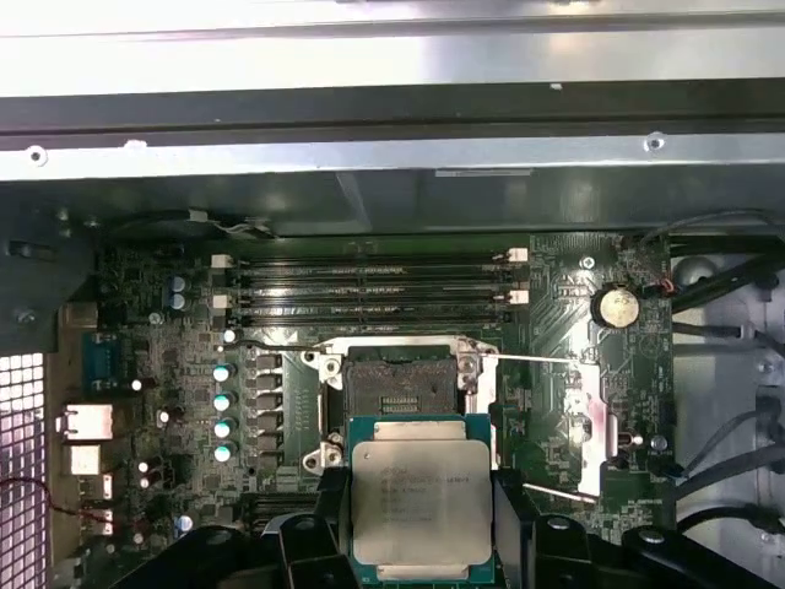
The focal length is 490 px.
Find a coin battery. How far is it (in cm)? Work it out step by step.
Position in the image: (615, 306)
Edge pixels: (590, 306), (639, 306)
Size in pixels = 639 - 590 = 49 px
Physical size: about 2.4 cm
Depth = focal length * physical size / size in pixels = 490 * 2.4 / 49 = 24.0 cm
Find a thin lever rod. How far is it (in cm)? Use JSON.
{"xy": [541, 360], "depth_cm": 25.3}
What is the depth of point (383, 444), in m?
0.154
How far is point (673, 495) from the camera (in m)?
0.232
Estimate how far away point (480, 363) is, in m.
0.246
